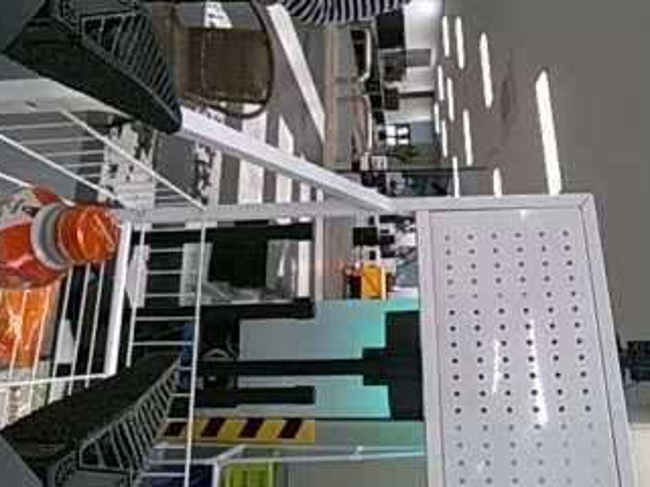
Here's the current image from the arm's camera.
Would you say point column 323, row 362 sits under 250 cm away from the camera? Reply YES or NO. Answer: YES
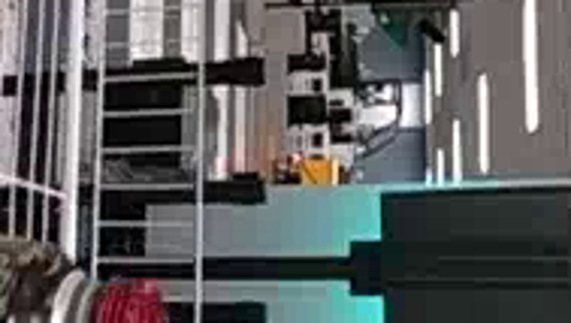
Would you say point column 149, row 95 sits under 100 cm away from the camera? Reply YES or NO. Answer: NO
